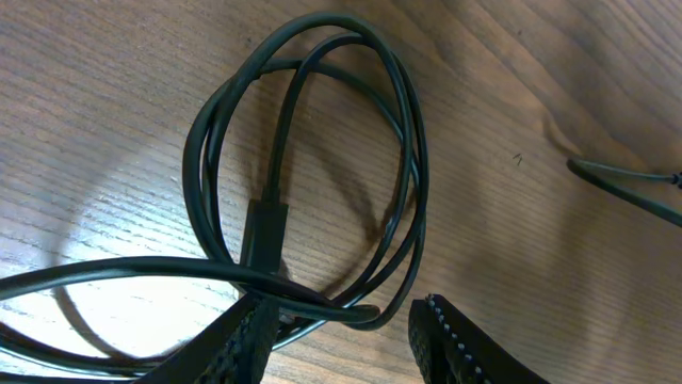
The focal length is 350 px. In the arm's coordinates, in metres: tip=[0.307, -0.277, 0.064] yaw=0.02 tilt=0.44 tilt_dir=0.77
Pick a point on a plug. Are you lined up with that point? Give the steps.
Plug: at (266, 226)
Going straight down, the gripper lands at: (290, 239)
Gap right in the image ~ -0.013 m
Gap up in the image ~ 0.010 m
Image right, in the arm's axes = (cos(yaw), sin(yaw)) = (cos(0.02), sin(0.02)) = (1.000, 0.020)
Image up, in the arm's axes = (-sin(yaw), cos(yaw)) = (-0.020, 1.000)
Move = gap right * image right + gap up * image up = -0.013 * (1.000, 0.020) + 0.010 * (-0.020, 1.000) = (-0.013, 0.010) m
New position = tip + move = (0.307, -0.277) + (-0.013, 0.010) = (0.294, -0.267) m
Distance to move = sqrt((-0.013)**2 + 0.010**2) = 0.016 m
Lined up (within 0.02 m)? 0.016 < 0.02, so yes
